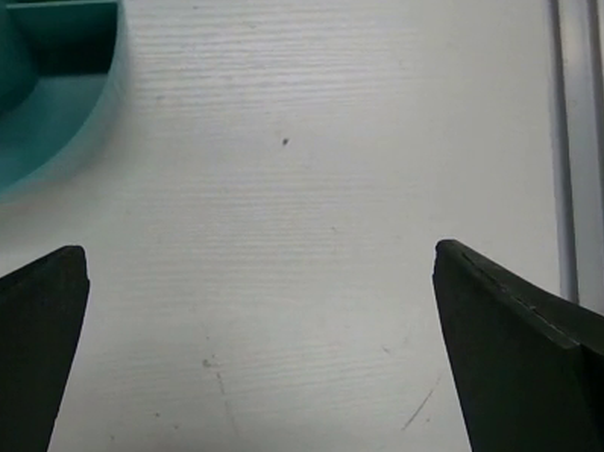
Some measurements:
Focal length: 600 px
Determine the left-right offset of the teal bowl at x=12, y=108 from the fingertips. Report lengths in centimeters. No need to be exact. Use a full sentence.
With respect to the gripper tips, the lateral displacement of the teal bowl at x=12, y=108 is 12 cm to the left.
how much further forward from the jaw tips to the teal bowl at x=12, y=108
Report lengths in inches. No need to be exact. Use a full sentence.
The approach depth from the fingertips to the teal bowl at x=12, y=108 is about 5 in.
